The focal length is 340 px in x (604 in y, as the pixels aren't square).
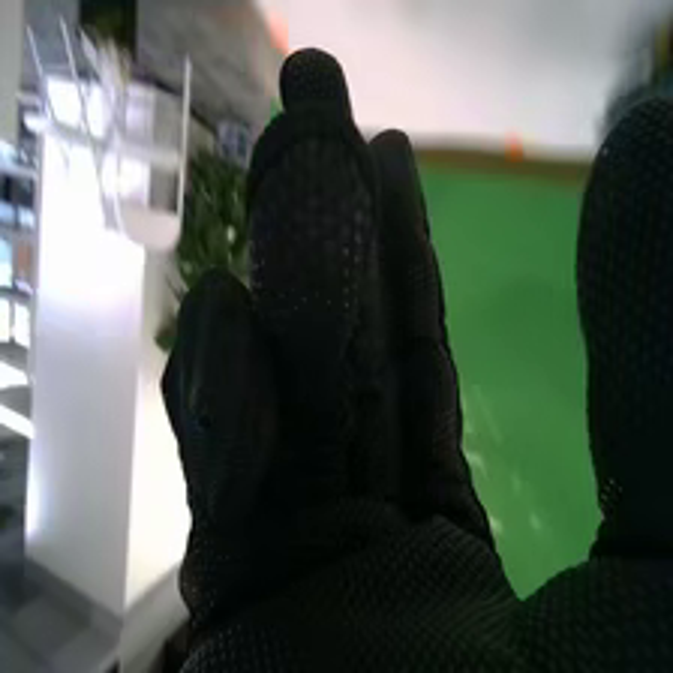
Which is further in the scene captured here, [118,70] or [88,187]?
[88,187]

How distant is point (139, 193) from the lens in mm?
2383

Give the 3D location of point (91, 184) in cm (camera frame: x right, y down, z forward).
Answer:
(-182.1, -61.6, 246.8)

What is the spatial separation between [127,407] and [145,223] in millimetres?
762

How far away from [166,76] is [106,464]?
5.352 ft

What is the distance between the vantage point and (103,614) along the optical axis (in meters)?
2.45

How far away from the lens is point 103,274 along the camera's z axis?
2471 millimetres

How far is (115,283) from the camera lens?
8.056 feet

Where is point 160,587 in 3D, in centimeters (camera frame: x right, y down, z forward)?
(-145.0, 115.6, 272.9)

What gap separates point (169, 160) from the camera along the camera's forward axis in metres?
2.37

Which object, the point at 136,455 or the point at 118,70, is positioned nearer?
the point at 118,70

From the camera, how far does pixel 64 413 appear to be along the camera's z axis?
254.6 cm

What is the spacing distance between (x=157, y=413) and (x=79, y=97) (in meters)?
1.35

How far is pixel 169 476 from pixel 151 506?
0.613ft

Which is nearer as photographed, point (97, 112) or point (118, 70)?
point (118, 70)

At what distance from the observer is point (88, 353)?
2.50 metres

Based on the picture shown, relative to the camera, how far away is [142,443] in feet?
8.23

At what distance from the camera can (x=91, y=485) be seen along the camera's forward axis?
2.50 m

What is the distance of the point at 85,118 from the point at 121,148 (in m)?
0.33

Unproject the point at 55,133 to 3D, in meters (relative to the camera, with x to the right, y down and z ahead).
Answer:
(-1.997, -0.792, 2.363)

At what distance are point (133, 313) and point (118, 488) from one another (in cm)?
72.8
